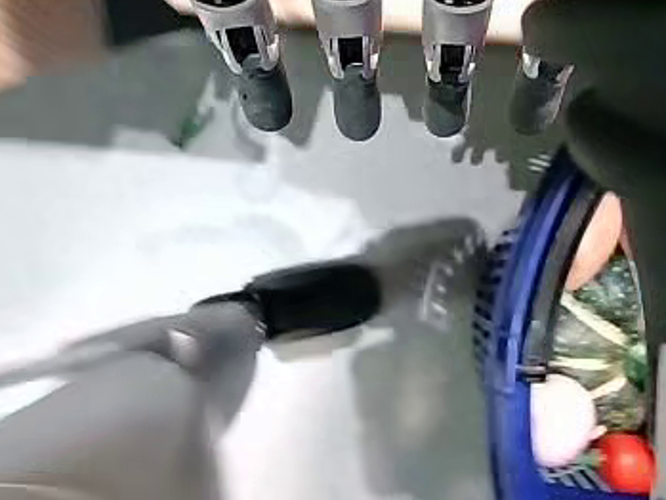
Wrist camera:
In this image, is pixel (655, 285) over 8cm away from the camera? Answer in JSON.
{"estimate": false}
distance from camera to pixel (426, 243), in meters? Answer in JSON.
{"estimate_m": 0.611}
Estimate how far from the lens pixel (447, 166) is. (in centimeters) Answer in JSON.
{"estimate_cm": 60.6}
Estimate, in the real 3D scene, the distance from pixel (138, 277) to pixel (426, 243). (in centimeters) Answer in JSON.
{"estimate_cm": 29.4}
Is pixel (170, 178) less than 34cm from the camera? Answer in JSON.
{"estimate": false}
